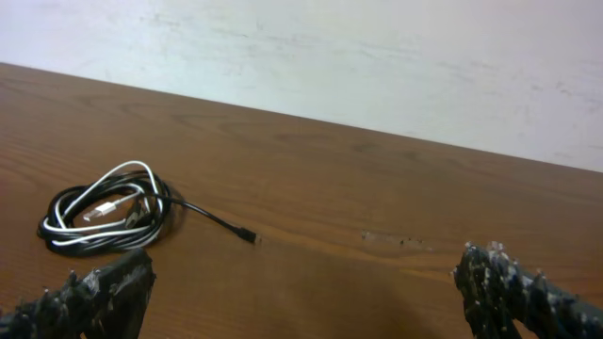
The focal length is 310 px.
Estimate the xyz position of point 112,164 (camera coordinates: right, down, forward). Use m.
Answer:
(-0.252, -0.005, 0.412)

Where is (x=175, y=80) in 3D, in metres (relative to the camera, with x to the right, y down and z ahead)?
(-0.256, -0.182, 0.633)

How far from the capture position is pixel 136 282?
0.085 m

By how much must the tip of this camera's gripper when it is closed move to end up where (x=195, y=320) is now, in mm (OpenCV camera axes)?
(-83, 88, 149)

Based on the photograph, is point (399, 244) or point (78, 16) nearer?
point (399, 244)

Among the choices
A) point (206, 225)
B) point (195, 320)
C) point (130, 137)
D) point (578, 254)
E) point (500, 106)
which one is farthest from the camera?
point (500, 106)

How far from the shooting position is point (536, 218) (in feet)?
1.337

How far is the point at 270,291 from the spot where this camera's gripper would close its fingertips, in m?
0.196

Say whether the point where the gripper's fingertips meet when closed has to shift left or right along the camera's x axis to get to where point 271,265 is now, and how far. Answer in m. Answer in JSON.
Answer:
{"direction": "left", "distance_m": 0.026}

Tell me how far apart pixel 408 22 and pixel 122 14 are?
1.739ft

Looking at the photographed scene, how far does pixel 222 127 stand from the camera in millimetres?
539

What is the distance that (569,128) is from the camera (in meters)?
0.533

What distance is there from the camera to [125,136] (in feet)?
1.570

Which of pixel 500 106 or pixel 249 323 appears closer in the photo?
pixel 249 323

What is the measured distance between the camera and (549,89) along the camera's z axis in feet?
1.669

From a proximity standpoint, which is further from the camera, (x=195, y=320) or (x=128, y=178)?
(x=128, y=178)

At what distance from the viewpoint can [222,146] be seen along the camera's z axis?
1.580ft

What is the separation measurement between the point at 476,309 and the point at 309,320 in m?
0.193

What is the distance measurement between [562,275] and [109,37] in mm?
820

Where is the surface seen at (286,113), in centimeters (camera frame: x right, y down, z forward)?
(-2.4, -11.1, 62.1)

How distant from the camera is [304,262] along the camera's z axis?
1.002ft

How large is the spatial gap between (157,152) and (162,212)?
0.164 metres

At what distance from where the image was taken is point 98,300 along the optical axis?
7.0 cm

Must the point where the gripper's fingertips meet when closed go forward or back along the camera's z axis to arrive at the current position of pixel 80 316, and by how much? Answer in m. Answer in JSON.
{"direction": "back", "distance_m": 0.031}

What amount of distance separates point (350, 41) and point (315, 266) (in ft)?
1.309

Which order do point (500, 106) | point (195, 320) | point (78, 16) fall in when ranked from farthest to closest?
point (78, 16)
point (500, 106)
point (195, 320)

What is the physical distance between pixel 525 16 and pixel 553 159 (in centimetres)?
27.2
